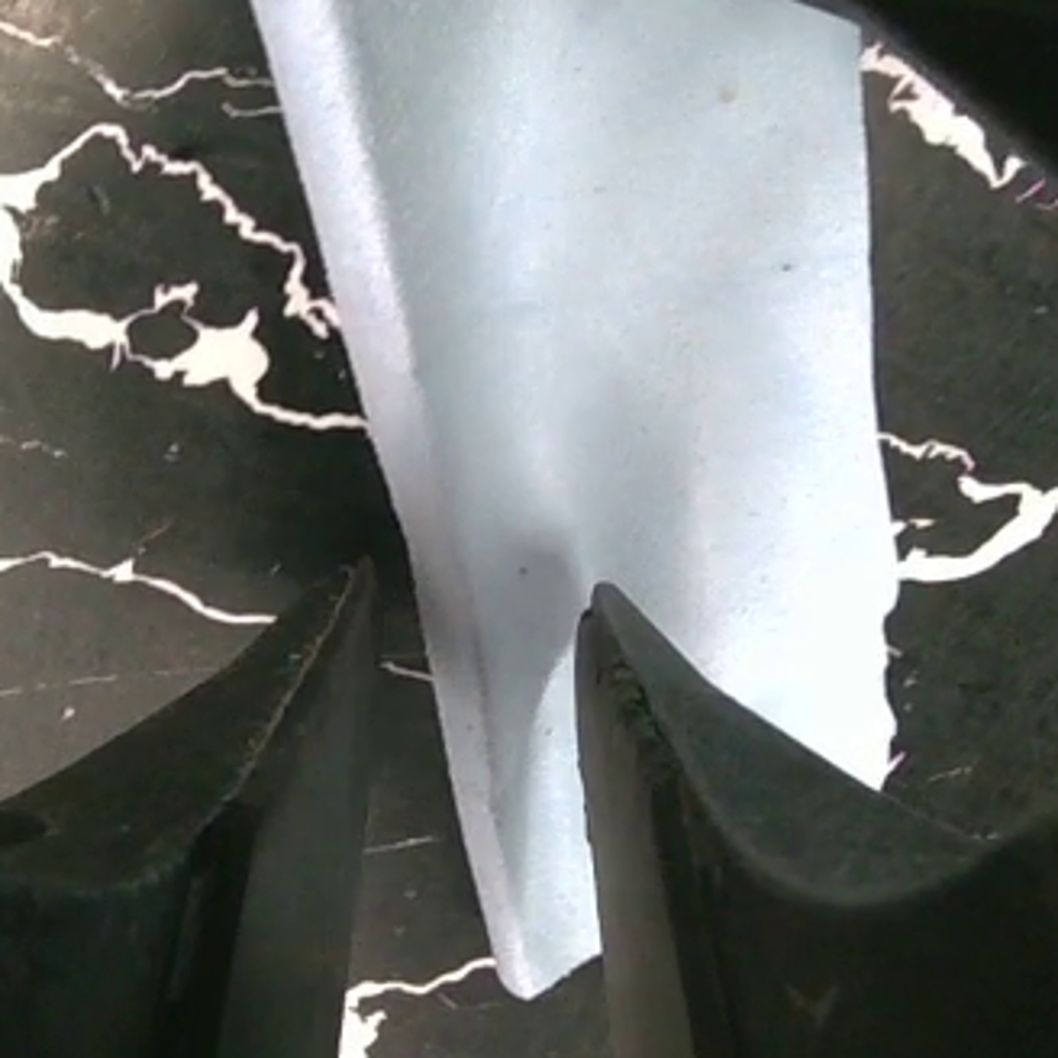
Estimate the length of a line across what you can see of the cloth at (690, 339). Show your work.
True size ≈ 6.2 cm
Endpoints: (367, 424), (870, 293)
Apparent size = √((870 − 367)² + (424 − 293)²) = 520 px
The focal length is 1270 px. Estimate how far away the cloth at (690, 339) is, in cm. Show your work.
Depth = focal length × true size / apparent size = 1270 × 6.2 / 520 = 15.1 cm
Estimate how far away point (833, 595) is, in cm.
16.7
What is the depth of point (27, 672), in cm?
15.1
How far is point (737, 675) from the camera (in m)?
0.168
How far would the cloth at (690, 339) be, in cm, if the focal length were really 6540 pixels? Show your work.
Depth = focal length × true size / apparent size = 6540 × 6.2 / 520 = 78.0 cm
